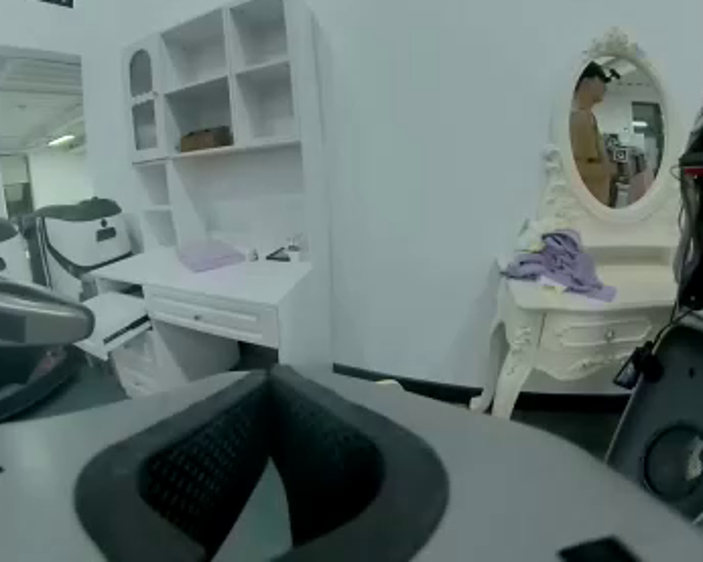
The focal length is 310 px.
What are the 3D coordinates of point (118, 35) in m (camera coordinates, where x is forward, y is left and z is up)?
(1.300, 1.579, 1.694)

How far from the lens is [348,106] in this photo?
3.950 ft

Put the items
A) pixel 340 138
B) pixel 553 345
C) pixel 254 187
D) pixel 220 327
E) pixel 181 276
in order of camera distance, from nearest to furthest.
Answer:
pixel 553 345 < pixel 220 327 < pixel 181 276 < pixel 340 138 < pixel 254 187

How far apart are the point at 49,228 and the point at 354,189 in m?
1.836

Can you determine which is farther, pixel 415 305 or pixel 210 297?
pixel 415 305

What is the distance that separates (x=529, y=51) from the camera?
953mm

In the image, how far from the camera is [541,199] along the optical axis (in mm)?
1152

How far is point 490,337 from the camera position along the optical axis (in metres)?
1.324

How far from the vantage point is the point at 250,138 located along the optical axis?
1.178 m

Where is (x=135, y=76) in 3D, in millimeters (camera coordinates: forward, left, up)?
(1084, 1083, 1032)

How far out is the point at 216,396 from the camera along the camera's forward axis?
0.292ft

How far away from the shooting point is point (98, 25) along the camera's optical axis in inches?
51.19

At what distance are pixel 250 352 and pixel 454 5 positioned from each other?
2.126 m

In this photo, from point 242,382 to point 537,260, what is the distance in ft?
3.664

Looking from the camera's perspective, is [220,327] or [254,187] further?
[254,187]

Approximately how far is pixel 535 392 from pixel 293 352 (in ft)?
3.934

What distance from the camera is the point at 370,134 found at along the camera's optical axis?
1232mm

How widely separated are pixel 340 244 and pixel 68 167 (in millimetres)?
3937

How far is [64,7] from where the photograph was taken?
1.154 m

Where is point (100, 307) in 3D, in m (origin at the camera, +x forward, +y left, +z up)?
(1.057, 1.050, -0.164)

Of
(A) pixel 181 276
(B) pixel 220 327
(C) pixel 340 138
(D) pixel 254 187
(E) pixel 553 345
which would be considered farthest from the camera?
(D) pixel 254 187

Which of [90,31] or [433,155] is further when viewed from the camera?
[90,31]

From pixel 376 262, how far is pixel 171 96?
1.287 metres
